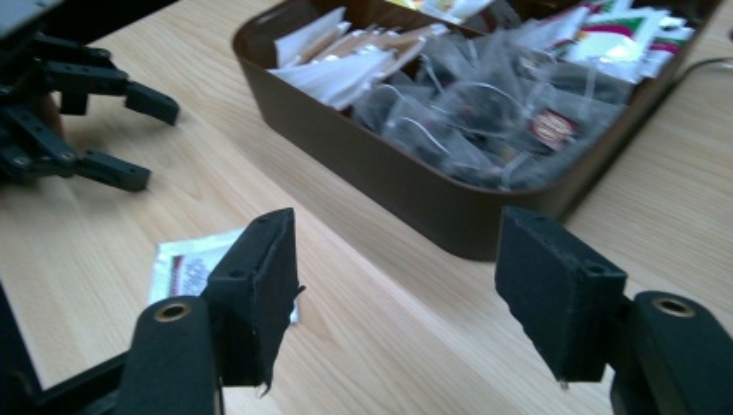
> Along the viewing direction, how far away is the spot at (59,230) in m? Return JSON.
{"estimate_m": 0.266}
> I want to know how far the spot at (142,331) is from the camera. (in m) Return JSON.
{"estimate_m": 0.060}
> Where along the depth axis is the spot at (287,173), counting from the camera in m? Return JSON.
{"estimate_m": 0.273}
